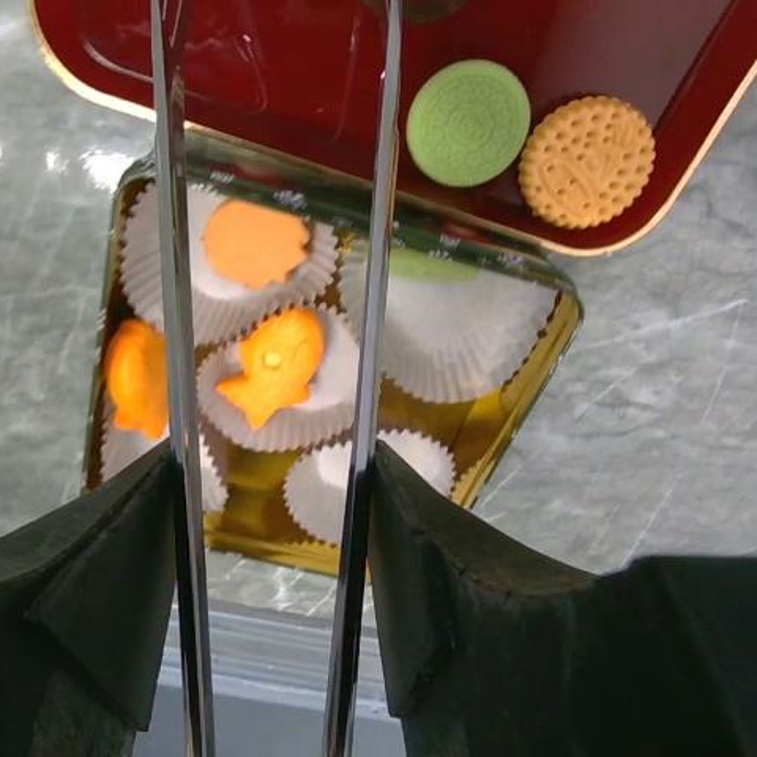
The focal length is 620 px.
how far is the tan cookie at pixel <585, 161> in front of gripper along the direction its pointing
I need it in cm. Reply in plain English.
The approach depth from the fingertips to the tan cookie at pixel <585, 161> is about 12.7cm.
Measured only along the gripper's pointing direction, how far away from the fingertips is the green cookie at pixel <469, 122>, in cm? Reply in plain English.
The remaining forward travel before the fingers are even with the green cookie at pixel <469, 122> is 13.5cm.
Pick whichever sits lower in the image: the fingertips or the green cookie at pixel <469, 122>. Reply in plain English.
In the image, the fingertips appear lower than the green cookie at pixel <469, 122>.
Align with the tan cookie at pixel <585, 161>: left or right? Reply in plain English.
In the photo, the tan cookie at pixel <585, 161> is found to the right of the gripper.
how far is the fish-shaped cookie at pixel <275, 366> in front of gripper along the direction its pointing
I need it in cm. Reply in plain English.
The along-axis distance from the fingertips to the fish-shaped cookie at pixel <275, 366> works out to 9.5cm.
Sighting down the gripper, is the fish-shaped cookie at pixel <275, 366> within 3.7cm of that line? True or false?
false
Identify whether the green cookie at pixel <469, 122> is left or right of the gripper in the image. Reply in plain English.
The green cookie at pixel <469, 122> lies to the gripper's right.
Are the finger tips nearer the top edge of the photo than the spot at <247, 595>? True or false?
True.
